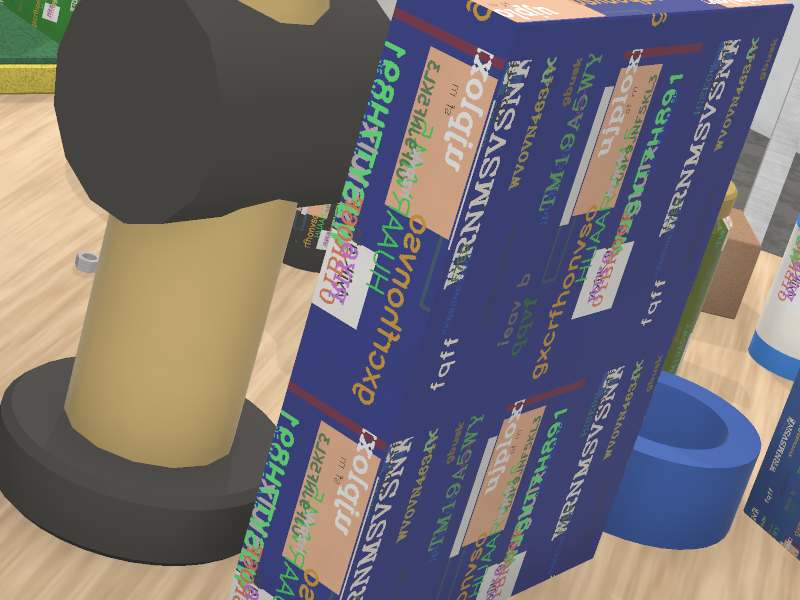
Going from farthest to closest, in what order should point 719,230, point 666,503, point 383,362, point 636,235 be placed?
point 719,230, point 666,503, point 636,235, point 383,362

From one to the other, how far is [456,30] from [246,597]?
0.839 ft

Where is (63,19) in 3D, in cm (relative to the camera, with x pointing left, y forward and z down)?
(24.2, 141.7, -20.2)

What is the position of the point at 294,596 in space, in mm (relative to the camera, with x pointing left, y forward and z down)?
(42, 788, 119)

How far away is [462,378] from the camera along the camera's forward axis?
766 millimetres

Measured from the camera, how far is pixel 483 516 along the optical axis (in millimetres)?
837

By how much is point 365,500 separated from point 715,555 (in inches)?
11.62

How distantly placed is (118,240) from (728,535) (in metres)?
0.376

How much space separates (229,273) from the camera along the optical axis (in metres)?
0.815

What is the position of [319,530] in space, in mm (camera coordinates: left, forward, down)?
(32, 774, 91)

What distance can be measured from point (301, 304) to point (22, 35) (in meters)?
0.345

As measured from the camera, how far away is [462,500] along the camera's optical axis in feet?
2.672

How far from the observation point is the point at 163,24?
763 mm

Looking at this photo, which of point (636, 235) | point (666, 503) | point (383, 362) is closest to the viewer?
point (383, 362)

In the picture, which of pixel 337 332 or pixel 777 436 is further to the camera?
pixel 777 436

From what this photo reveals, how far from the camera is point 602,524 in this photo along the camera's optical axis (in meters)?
0.941

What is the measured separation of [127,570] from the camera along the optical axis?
32.74 inches

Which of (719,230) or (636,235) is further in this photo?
(719,230)

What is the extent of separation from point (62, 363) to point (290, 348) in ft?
0.630

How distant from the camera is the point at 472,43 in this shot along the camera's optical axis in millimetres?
694

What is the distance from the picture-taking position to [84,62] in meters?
0.797
